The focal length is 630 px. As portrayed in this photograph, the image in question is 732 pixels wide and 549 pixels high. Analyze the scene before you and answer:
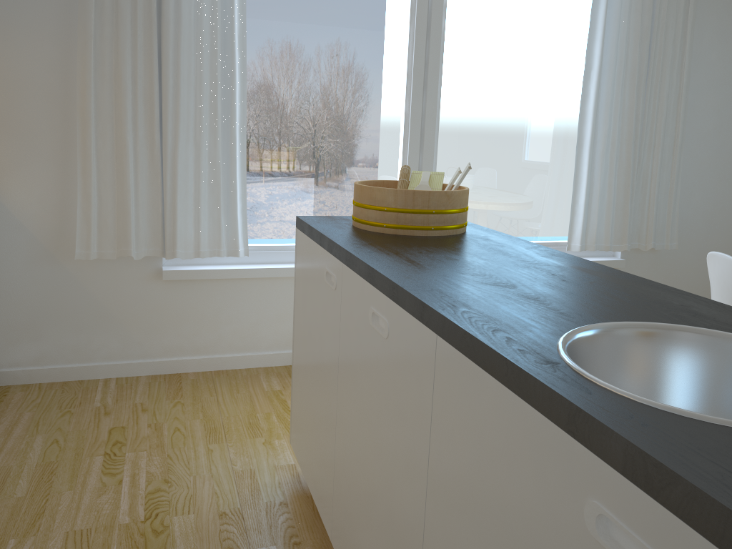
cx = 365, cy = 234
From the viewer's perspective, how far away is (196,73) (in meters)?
2.92

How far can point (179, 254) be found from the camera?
9.73ft

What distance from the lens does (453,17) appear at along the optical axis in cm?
345

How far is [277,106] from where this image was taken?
3241 mm

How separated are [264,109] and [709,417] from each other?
2.80 m

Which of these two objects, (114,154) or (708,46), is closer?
(114,154)

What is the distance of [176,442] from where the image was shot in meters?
2.51

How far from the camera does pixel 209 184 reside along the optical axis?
118 inches

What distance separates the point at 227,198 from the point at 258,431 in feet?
3.65

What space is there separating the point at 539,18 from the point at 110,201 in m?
2.52

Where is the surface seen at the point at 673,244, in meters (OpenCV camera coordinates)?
(1.92, 0.06, 3.96)

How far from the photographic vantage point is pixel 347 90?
3341mm

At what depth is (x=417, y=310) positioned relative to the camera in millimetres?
1182

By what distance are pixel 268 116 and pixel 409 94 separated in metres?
0.78

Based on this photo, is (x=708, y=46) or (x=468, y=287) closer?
(x=468, y=287)

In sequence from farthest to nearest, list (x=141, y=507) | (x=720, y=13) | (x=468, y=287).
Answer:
1. (x=720, y=13)
2. (x=141, y=507)
3. (x=468, y=287)

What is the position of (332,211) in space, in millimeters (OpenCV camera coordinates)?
(-184, -126, 3425)

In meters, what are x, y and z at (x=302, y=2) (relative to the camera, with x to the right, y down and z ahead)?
(-0.32, -1.17, 3.19)

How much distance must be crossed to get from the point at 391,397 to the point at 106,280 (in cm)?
216

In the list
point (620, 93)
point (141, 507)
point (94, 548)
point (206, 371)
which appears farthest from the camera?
point (620, 93)

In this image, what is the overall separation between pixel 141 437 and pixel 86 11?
183 centimetres

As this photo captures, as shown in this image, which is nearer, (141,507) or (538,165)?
(141,507)

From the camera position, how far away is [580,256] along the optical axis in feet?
12.9
